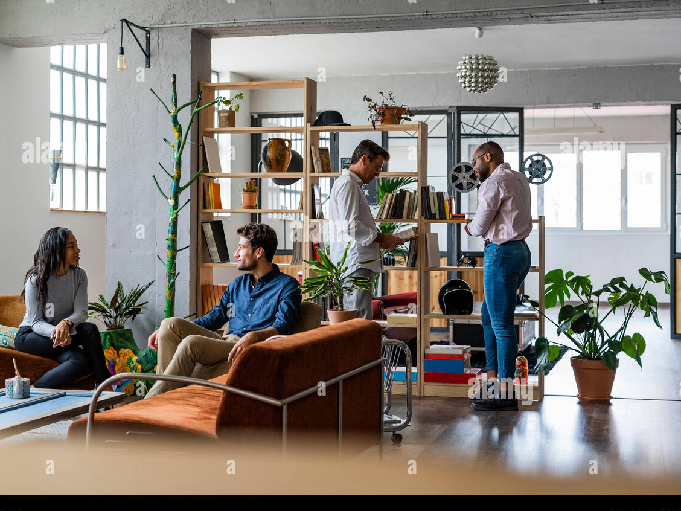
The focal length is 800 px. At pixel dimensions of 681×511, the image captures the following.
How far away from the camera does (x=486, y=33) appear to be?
8.03 meters

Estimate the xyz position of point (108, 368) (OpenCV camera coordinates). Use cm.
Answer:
(-153, 74, 525)

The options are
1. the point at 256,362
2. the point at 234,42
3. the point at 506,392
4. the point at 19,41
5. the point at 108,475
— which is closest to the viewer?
the point at 108,475

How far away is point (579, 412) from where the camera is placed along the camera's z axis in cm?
501

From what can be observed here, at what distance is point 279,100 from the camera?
10.6 meters

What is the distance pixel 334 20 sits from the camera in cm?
542

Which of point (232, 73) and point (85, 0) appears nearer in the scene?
point (85, 0)

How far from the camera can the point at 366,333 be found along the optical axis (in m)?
3.06

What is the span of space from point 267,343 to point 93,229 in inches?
224

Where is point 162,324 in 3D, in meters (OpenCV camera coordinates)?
(-0.87, 0.33, 3.88)

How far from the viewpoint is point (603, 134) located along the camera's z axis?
13.8 metres

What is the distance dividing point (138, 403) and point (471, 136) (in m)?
7.77

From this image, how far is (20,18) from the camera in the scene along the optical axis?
19.6 ft

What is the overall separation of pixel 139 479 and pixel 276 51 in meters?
8.30

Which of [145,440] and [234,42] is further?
[234,42]

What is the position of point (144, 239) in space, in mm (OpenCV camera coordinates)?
(-1416, -116, 5755)

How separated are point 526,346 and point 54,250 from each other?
16.2 ft

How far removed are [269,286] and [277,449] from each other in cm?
174

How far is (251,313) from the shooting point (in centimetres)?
405

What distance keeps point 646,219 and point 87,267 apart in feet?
32.4

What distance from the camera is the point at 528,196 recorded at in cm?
513

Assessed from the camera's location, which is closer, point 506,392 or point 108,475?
point 108,475

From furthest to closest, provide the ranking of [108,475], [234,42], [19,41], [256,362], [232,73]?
[232,73] > [234,42] > [19,41] > [256,362] > [108,475]
